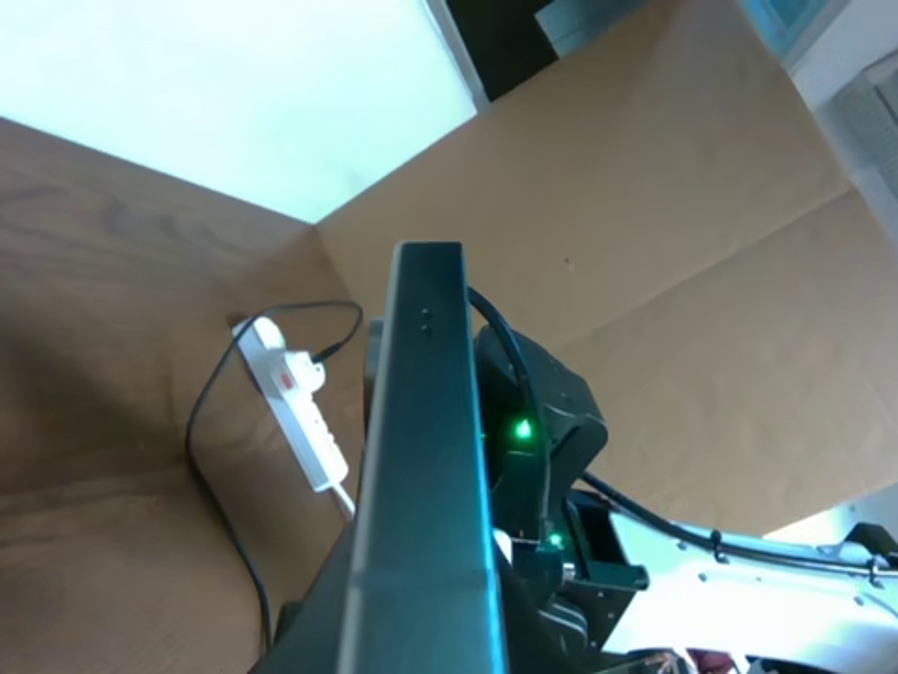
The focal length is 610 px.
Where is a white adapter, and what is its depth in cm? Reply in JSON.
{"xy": [289, 377], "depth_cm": 66.0}
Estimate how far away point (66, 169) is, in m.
0.56
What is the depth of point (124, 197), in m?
0.62
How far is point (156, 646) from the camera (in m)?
0.40
